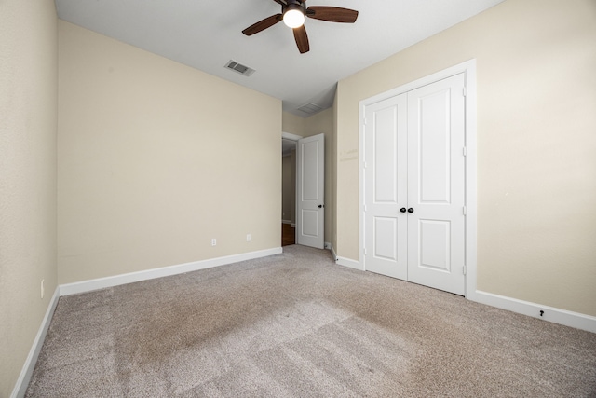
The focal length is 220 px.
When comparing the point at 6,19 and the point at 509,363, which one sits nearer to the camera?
the point at 6,19

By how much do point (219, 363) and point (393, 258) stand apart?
8.11 ft

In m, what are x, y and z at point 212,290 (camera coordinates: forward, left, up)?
(2.66, 1.01, -1.08)

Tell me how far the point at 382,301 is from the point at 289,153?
6.95m

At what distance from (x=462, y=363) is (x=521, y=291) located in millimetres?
1259

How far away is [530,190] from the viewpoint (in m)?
2.11

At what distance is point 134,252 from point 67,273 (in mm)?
618

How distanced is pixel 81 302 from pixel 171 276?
0.93 metres

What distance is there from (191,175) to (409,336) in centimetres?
328

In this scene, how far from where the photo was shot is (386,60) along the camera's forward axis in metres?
3.14

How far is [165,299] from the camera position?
239cm

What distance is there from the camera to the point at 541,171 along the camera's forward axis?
2.05 m

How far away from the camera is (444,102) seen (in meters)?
2.64

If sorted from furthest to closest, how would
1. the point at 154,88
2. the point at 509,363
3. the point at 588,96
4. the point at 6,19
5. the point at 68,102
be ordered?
the point at 154,88 → the point at 68,102 → the point at 588,96 → the point at 509,363 → the point at 6,19

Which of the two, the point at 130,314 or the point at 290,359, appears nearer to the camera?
the point at 290,359

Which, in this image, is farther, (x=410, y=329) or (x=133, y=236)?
(x=133, y=236)

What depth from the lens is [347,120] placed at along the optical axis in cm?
363

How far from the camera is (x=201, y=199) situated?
348 centimetres

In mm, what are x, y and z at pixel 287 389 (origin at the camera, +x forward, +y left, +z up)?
(1255, 60, -1061)

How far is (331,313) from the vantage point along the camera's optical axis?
6.91ft

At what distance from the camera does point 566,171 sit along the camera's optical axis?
1.94m

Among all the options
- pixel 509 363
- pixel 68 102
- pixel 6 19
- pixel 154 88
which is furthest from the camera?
pixel 154 88

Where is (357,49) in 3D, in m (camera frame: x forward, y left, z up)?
(2.95, -0.78, 1.96)
